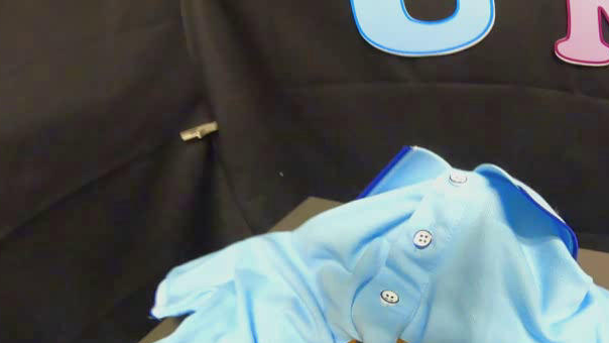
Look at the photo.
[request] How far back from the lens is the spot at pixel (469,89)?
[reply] approx. 590 millimeters
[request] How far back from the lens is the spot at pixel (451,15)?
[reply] approx. 537 millimeters
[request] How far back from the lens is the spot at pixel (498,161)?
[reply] approx. 624 millimeters
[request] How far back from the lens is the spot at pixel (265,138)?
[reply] approx. 897 millimeters
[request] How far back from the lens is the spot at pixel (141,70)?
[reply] approx. 749 millimeters
